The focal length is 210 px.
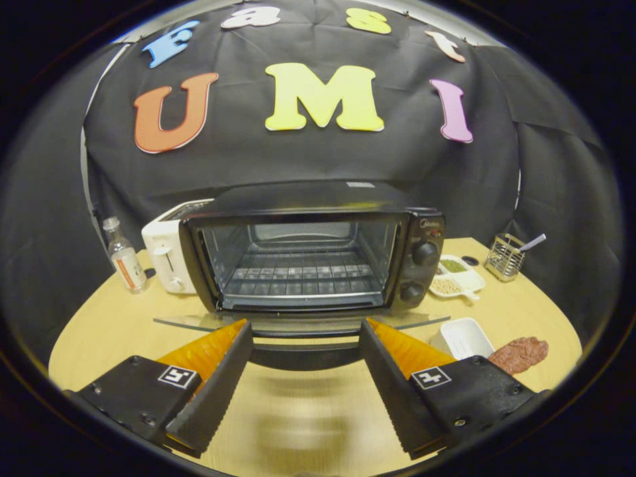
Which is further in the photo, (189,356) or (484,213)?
(484,213)

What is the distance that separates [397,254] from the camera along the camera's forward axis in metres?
0.267

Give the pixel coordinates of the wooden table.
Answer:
(105, 330)

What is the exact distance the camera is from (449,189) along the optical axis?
653 mm

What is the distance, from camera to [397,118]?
1.811 feet

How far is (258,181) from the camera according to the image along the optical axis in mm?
597

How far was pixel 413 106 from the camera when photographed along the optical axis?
1.744ft

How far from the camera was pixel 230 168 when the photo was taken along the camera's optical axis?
571 millimetres

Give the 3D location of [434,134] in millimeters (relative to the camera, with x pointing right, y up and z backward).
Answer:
(410, 413, -572)

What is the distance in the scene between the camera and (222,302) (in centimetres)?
29.7

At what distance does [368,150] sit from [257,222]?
0.507 metres

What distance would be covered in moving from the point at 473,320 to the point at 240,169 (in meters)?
0.689

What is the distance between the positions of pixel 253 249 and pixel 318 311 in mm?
226

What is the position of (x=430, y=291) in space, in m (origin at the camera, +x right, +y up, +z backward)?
(0.231, -0.121, -0.379)

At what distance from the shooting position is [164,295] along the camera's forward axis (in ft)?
1.200

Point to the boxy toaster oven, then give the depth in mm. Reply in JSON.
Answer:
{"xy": [311, 248], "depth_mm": 467}

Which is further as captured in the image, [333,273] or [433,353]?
[333,273]

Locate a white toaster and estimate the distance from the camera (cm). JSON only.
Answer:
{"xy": [165, 256], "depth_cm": 31.4}

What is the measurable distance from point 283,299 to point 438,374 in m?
0.281

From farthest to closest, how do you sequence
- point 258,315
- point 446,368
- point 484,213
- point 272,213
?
point 484,213 > point 258,315 > point 272,213 > point 446,368

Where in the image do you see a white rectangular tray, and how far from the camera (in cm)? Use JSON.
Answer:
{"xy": [462, 337], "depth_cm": 23.0}
